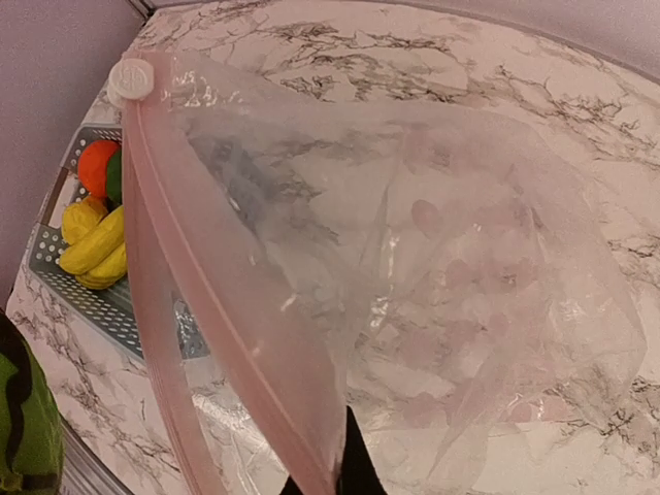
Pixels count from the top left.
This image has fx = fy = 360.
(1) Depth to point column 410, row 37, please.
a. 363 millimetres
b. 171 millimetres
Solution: a. 363 millimetres
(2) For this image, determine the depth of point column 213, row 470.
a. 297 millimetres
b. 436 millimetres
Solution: a. 297 millimetres
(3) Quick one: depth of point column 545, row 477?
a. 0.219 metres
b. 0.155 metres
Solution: a. 0.219 metres
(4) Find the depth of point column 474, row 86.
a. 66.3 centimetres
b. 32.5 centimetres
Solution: b. 32.5 centimetres
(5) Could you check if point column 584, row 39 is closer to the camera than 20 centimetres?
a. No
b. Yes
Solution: a. No
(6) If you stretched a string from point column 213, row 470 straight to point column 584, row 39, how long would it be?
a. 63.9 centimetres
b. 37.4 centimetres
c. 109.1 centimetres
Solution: a. 63.9 centimetres
